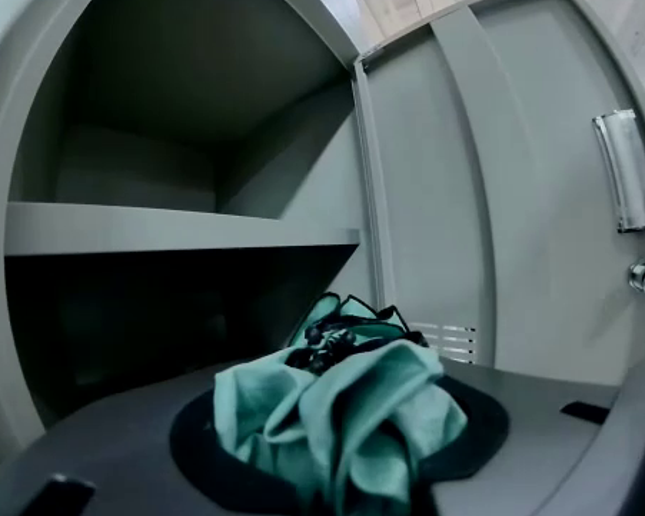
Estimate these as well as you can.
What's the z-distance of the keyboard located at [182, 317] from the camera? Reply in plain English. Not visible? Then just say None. None
Find a door and give the pixel. Not visible? Then just say None. [518, 172]
